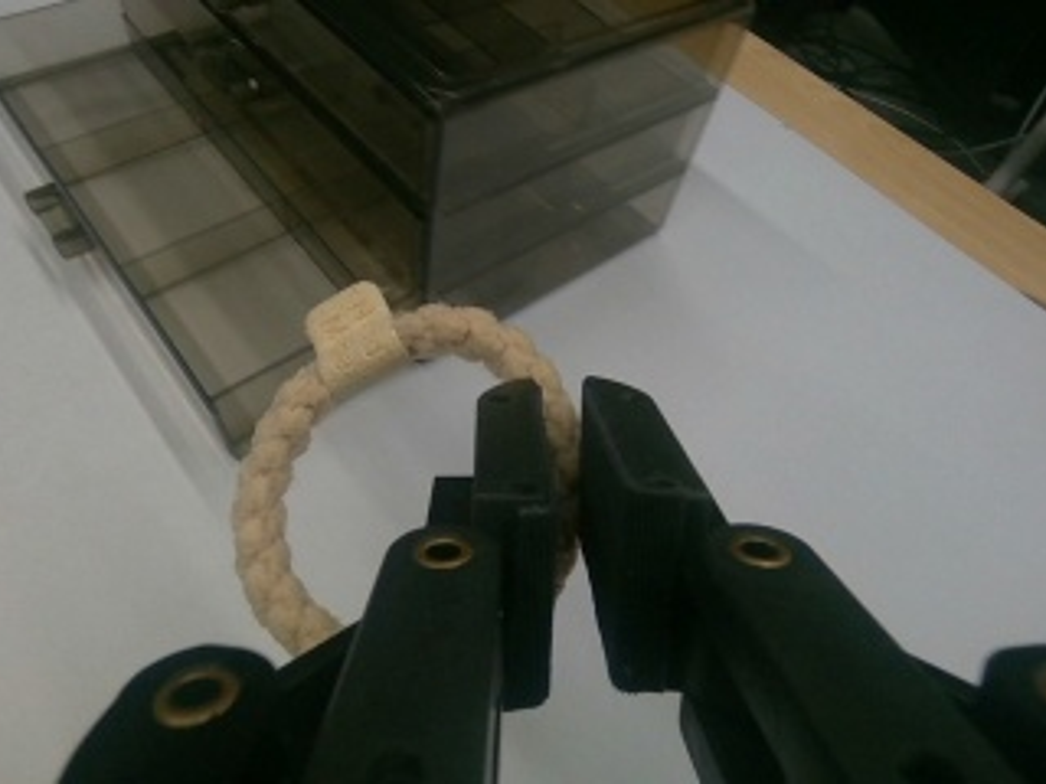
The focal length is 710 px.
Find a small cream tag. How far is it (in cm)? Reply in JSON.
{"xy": [354, 341], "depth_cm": 9.2}
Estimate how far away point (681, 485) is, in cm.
7.3
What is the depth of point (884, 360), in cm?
28.9
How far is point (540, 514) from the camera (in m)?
0.069
